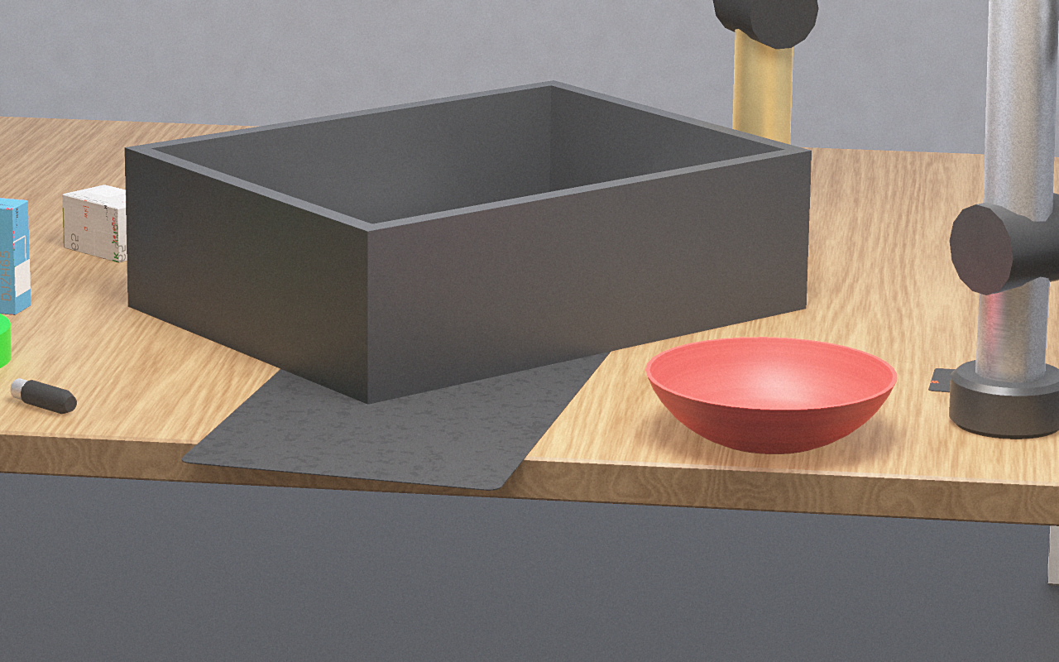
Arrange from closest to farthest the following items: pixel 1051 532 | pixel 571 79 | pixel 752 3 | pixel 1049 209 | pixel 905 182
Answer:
pixel 1049 209 → pixel 752 3 → pixel 905 182 → pixel 1051 532 → pixel 571 79

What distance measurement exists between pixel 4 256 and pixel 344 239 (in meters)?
0.327

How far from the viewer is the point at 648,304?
2.501 m

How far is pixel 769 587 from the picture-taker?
3990 mm

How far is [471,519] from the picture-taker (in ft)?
13.799

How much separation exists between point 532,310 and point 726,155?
0.265 m

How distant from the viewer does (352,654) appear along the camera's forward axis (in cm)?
377.7

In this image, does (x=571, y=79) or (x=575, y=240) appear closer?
(x=575, y=240)

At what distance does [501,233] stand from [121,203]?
1.405 feet

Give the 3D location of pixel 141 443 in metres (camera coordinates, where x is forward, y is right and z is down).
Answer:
(2.289, -0.253, 0.073)

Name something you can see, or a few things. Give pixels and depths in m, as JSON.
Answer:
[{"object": "plug", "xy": [44, 395], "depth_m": 2.335}]

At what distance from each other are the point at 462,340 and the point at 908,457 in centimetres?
32.7

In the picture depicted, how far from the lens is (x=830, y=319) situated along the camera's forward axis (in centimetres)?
257.9

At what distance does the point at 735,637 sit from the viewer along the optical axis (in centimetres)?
383.9

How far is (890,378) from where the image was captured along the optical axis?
229.2cm

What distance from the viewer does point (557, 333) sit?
8.050 ft

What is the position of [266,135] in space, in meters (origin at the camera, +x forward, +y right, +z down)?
(2.613, -0.195, -0.145)

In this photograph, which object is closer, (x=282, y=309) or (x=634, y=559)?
(x=282, y=309)
